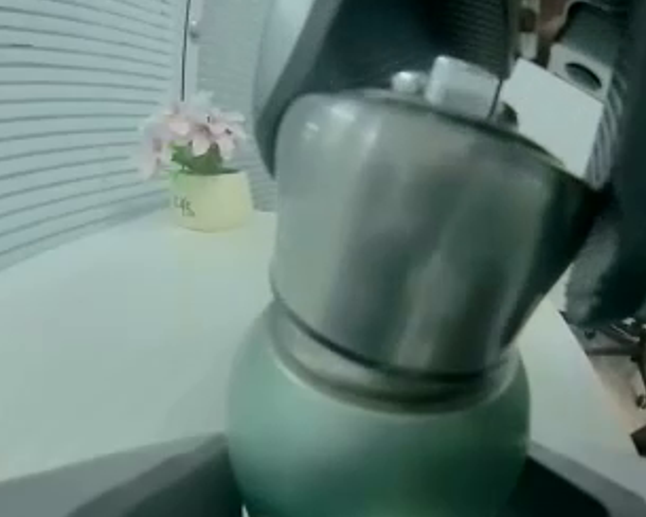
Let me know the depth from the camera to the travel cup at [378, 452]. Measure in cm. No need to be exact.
5 cm
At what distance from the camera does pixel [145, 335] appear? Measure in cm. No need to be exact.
22 cm
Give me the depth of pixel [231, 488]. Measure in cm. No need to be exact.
7 cm
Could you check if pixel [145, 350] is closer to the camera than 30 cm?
Yes
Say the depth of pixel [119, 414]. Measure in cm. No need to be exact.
15 cm
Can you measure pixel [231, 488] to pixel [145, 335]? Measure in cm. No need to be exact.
19 cm
